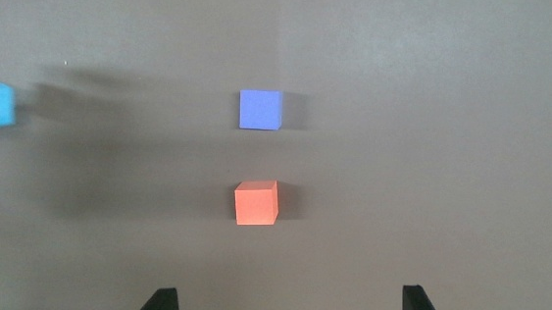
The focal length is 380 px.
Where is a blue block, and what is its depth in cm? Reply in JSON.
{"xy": [7, 96], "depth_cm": 64.4}
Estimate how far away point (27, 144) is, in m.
0.680
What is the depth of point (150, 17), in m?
0.629
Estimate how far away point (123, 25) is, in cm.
63.4
